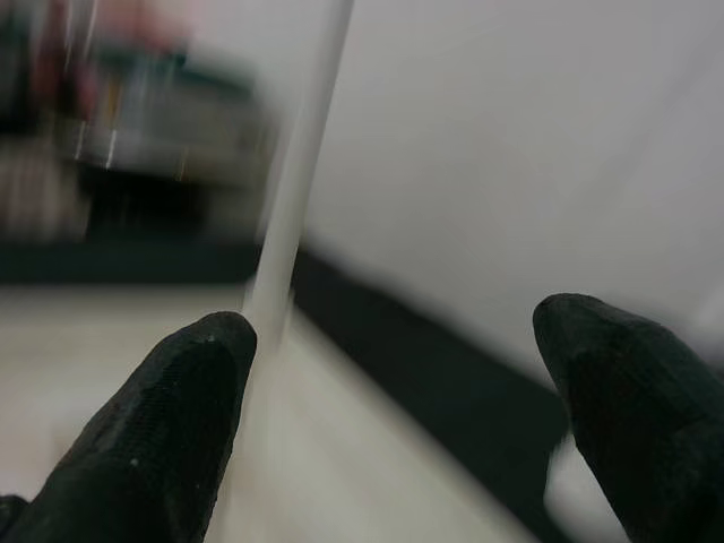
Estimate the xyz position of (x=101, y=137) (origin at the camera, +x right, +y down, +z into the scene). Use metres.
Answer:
(-0.554, -0.279, 0.959)

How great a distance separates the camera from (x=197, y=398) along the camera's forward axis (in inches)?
2.87

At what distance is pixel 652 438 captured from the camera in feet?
0.214

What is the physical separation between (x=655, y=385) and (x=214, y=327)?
0.073 metres

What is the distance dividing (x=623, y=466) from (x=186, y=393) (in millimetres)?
68

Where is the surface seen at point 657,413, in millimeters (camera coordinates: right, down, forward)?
(41, 20, 65)

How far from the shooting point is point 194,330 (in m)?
0.085

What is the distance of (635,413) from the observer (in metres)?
0.069

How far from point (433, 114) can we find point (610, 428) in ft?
2.584

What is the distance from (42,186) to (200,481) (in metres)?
1.173

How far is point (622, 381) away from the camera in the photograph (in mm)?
72

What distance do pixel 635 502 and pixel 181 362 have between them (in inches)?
2.84

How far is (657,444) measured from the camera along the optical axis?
6.4 cm

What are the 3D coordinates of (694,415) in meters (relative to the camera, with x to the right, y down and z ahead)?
(0.043, 0.019, 0.061)

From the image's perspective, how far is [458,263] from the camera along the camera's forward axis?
0.781 m

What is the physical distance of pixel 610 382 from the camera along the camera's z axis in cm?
7.4

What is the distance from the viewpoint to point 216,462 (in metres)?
0.076
